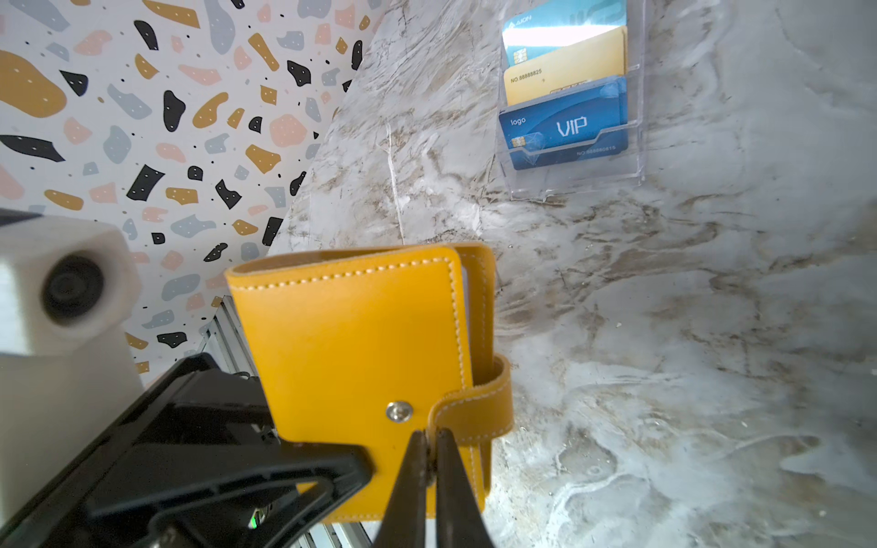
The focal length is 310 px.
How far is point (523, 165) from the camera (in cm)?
27.8
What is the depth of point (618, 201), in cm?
23.6
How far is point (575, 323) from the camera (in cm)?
23.0
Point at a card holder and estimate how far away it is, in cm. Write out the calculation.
Location: (350, 342)
Edges: (264, 392), (510, 371)
Size in pixels = √((510 - 264)² + (392 - 371)²) = 247 px
True size ≈ 8.2 cm
Depth = focal length · true size / size in pixels = 310 · 8.2 / 247 = 10.3 cm
